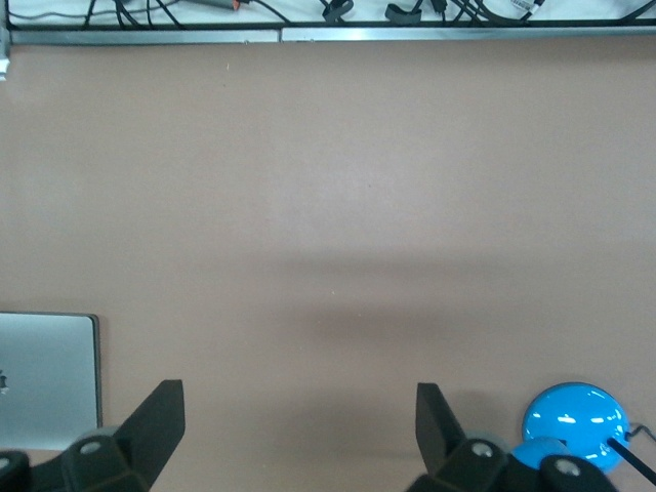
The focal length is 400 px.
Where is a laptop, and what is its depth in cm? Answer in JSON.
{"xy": [48, 351], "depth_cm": 58.8}
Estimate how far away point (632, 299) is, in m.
0.539
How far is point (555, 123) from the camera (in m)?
0.526
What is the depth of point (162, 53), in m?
0.552
